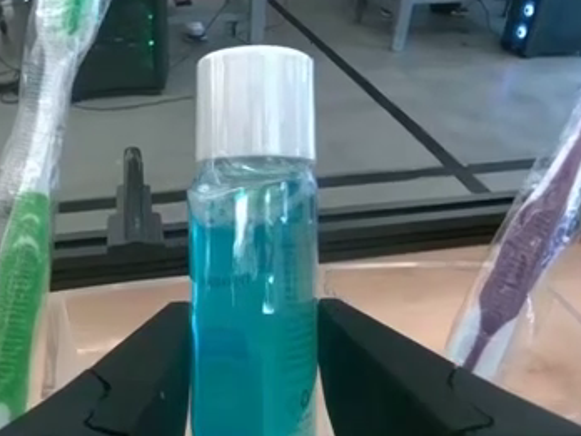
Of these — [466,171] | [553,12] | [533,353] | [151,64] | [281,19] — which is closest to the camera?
[533,353]

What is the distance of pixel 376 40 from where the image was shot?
368.9 cm

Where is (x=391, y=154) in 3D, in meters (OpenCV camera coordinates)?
(0.412, -0.266, 2.365)

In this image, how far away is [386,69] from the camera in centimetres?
323.8

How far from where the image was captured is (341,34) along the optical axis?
3.761m

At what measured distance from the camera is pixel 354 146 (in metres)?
2.405

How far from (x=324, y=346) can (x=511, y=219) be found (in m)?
0.071

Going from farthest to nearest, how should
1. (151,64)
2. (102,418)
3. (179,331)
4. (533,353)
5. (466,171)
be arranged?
1. (151,64)
2. (466,171)
3. (533,353)
4. (179,331)
5. (102,418)

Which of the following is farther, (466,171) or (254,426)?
(466,171)

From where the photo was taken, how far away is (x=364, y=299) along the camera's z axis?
0.256m

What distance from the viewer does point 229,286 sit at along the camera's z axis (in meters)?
0.093

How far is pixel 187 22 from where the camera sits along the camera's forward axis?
11.023ft

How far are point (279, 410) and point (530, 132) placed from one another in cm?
276.8

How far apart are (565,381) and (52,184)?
0.682ft

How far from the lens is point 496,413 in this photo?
0.066 m

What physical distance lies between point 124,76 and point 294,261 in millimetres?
2827

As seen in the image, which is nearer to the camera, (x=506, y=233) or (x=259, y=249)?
(x=259, y=249)

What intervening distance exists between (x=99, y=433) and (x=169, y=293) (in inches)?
7.66

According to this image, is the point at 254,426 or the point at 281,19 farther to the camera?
the point at 281,19

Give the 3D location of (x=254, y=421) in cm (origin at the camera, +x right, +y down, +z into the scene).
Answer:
(-0.6, 3.5, 9.3)

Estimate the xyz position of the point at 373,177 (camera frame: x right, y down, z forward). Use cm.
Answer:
(31.1, -15.5, 218.4)

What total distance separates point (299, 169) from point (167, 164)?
214.8 cm

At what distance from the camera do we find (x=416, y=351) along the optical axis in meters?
0.084
